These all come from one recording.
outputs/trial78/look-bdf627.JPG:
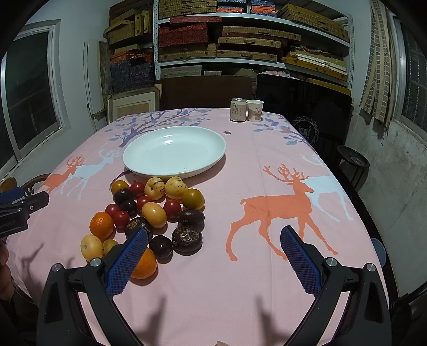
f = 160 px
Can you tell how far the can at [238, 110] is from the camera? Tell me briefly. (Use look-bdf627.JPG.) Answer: 0.583 meters, roughly.
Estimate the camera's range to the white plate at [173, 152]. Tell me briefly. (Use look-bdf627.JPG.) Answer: The camera is 0.413 meters from the white plate at [173, 152].
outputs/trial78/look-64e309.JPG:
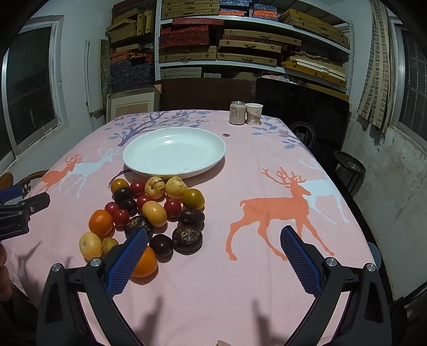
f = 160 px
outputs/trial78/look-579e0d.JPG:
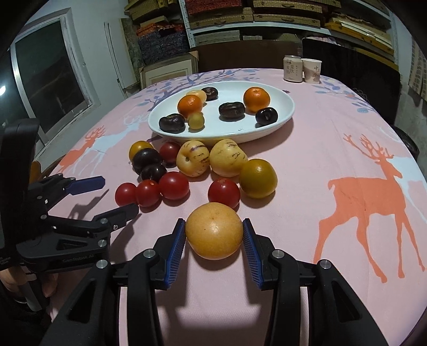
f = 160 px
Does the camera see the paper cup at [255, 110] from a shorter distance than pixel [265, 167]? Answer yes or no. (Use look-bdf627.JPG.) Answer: no
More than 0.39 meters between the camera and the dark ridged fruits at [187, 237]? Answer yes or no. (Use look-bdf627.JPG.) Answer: no
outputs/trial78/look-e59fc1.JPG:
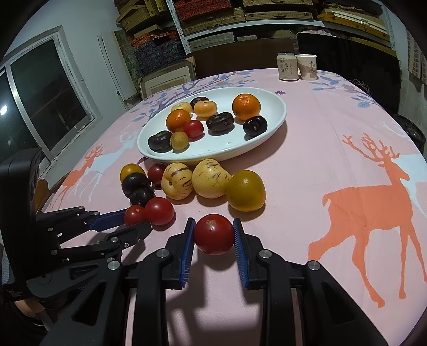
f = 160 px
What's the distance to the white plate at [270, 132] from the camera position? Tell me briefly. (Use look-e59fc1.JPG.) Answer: Somewhere near 0.174 meters.
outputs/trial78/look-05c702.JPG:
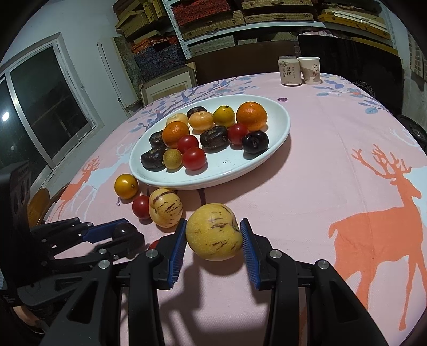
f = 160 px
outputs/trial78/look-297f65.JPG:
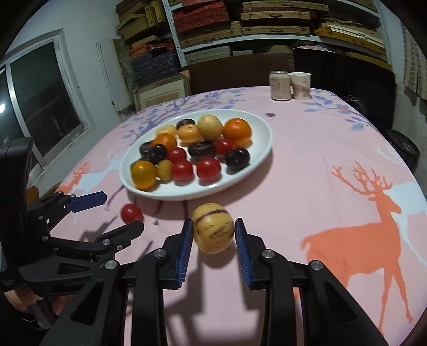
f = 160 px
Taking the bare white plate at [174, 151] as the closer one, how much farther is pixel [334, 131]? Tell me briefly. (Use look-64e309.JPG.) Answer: by 0.830 meters
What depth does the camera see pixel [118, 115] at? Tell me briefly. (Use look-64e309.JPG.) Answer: It's 1.368 meters away.
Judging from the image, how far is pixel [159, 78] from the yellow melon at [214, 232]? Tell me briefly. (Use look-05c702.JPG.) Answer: Looks like 1.625 meters.
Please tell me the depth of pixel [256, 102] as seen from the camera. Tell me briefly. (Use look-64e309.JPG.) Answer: Maybe 1.236 meters.
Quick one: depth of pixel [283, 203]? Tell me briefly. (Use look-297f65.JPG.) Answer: Approximately 0.171 meters.
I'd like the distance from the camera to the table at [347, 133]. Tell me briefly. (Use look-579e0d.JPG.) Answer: That's 0.202 meters.
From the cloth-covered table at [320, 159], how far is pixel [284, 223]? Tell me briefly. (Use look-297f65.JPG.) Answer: Estimated: 0.125 meters.
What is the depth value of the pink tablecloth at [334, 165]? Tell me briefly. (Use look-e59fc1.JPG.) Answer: Somewhere near 0.158 meters.
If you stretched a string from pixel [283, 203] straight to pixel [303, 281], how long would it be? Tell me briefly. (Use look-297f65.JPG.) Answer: It's about 0.116 meters.
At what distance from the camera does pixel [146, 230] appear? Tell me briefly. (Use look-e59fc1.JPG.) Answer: Around 0.158 meters.
